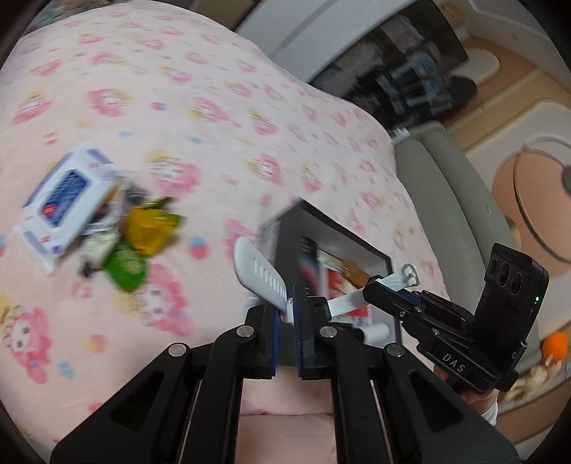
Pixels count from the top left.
Of the point at (110, 310) and the point at (424, 237), nearest the camera position is the point at (110, 310).
Of the point at (206, 315) and the point at (324, 245), the camera is closer to the point at (206, 315).
In this image, the point at (375, 130) is behind the point at (291, 228) by roughly 72.4 cm.
In this image, the depth of the point at (148, 215) is roughly 24.1 cm.
